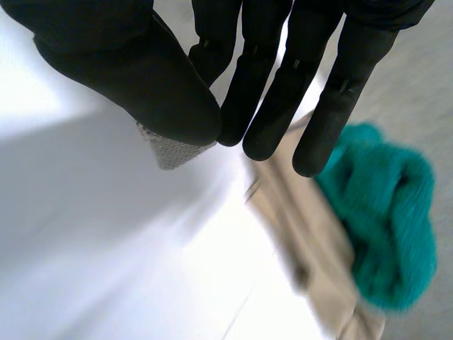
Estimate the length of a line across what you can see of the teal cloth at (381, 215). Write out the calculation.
Actual size ≈ 8.2 cm
Edge pixels: (346, 229), (431, 196)
Size in pixels = √((431 - 346)² + (229 - 196)²) = 91 px
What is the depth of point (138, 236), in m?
0.18
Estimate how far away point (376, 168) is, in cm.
21.8
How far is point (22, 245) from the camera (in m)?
0.14
